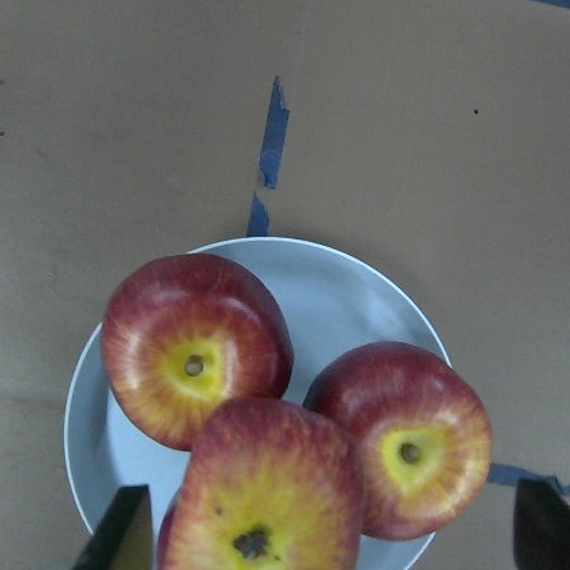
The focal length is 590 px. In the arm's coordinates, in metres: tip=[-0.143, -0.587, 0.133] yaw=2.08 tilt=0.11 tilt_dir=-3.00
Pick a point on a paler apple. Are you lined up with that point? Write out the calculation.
Paler apple: at (264, 515)
Where the gripper would land: (328, 491)
Error right in the picture ≈ -0.018 m
Error up in the picture ≈ -0.005 m
Picture right, in the arm's axes = (cos(yaw), sin(yaw)) = (cos(2.08), sin(2.08)) = (-0.487, 0.873)
Picture up, in the arm's axes = (-sin(yaw), cos(yaw)) = (-0.873, -0.487)
Move = error right × picture right + error up × picture up = -0.018 × (-0.487, 0.873) + (-0.005) × (-0.873, -0.487) = (0.013, -0.013) m
New position = tip + move = (-0.143, -0.587) + (0.013, -0.013) = (-0.130, -0.600) m
Length of the move = √(0.013² + (-0.013)²) = 0.018 m
Lined up (within 0.02 m)? 0.018 < 0.02, so yes
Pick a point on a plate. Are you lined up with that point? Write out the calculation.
Plate: at (341, 304)
Where the gripper would land: (328, 491)
Error right in the picture ≈ 0.020 m
Error up in the picture ≈ 0.048 m
Picture right, in the arm's axes = (cos(yaw), sin(yaw)) = (cos(2.08), sin(2.08)) = (-0.487, 0.873)
Picture up, in the arm's axes = (-sin(yaw), cos(yaw)) = (-0.873, -0.487)
Move = error right × picture right + error up × picture up = 0.020 × (-0.487, 0.873) + 0.048 × (-0.873, -0.487) = (-0.052, -0.006) m
New position = tip + move = (-0.143, -0.587) + (-0.052, -0.006) = (-0.195, -0.593) m
Length of the move = √((-0.052)² + (-0.006)²) = 0.052 m
Lined up (within 0.02 m)? 0.052 ≥ 0.02, so no
